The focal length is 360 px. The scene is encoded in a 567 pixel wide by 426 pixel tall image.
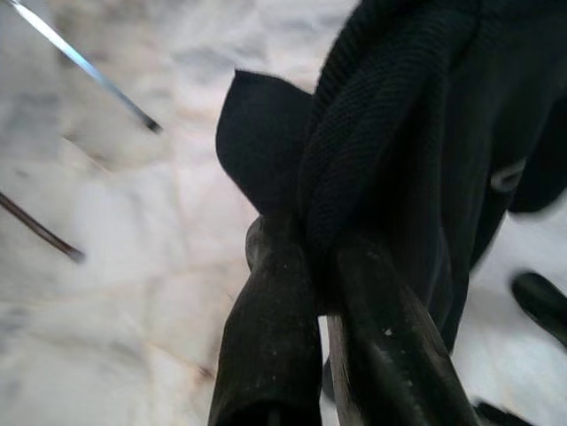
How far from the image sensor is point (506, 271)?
677 mm

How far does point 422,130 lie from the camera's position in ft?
0.22

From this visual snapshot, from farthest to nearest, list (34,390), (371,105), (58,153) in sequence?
(58,153) → (34,390) → (371,105)

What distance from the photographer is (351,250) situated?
0.223ft

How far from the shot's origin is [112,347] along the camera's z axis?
781 millimetres

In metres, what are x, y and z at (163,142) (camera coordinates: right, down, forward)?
(-0.313, -0.177, 0.903)

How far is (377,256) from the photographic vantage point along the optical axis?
0.07 metres

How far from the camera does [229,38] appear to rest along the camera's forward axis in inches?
38.38

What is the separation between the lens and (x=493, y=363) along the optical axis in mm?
632

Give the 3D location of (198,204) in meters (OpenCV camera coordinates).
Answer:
(-0.207, -0.019, 0.840)

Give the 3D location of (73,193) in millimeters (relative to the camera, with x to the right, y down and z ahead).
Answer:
(-538, -48, 898)

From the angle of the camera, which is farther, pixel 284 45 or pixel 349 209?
pixel 284 45

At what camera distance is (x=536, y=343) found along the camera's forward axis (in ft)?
2.07

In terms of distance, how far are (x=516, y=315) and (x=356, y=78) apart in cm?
74.3

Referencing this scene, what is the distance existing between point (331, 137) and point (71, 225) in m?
0.97

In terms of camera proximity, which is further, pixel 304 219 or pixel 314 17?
pixel 314 17

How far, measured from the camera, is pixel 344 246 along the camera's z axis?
7.0 cm

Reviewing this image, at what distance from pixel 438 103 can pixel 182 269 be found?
0.80 m

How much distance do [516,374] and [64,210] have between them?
1.03 m

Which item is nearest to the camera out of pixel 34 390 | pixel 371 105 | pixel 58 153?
pixel 371 105

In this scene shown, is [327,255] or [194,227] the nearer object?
[327,255]

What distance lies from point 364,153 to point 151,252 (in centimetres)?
83.1

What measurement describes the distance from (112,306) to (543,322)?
0.86 meters
